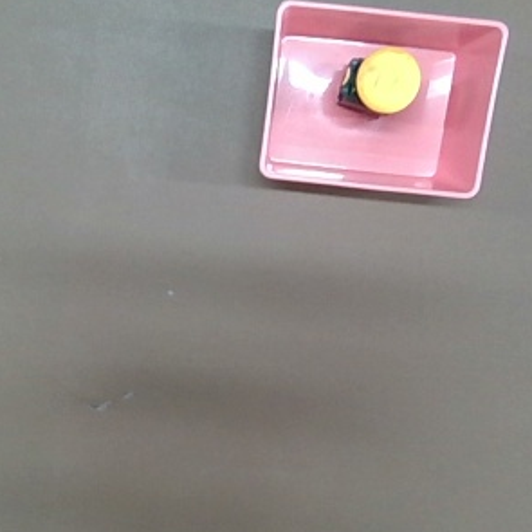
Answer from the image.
Looking through the camera, the pink box is about 51 cm away.
The yellow cap has a depth from the camera of 42 cm.
In reality, the pink box is 15 cm wide.
The real-world width of the yellow cap is close to 4 cm.
